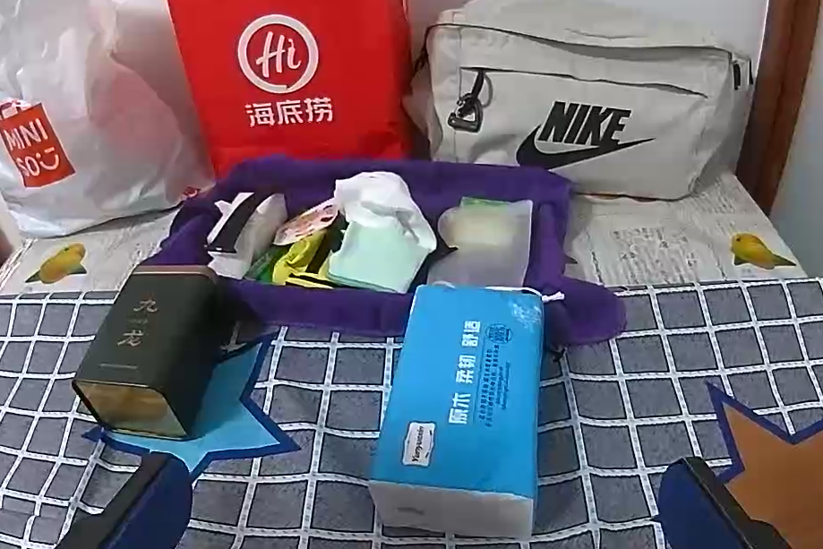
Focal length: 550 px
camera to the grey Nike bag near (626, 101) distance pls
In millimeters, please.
509

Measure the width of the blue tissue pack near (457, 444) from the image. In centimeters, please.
8.5

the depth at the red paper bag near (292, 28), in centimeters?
47.9

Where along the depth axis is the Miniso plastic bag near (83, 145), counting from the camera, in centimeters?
46.9

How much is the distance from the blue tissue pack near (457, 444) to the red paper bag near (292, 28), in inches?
16.5

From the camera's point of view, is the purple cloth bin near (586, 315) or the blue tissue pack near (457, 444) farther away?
purple cloth bin

